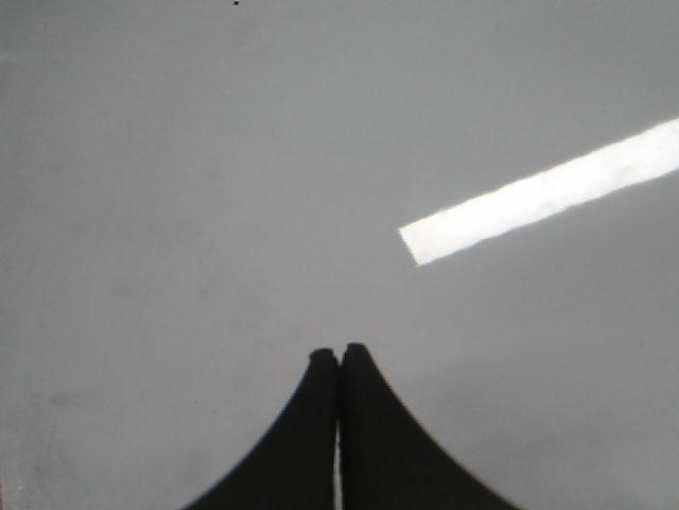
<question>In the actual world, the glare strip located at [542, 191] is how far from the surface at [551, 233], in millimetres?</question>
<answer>Somewhere around 23 millimetres.</answer>
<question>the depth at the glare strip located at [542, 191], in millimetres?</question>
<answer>Looks like 265 millimetres.</answer>
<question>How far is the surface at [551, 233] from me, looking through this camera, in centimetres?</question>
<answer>About 25.7 centimetres from the camera.</answer>
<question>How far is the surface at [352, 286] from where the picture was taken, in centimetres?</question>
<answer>Around 29.0 centimetres.</answer>
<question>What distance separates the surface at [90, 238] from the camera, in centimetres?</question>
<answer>The depth is 40.4 centimetres.</answer>
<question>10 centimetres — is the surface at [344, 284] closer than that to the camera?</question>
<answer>No</answer>
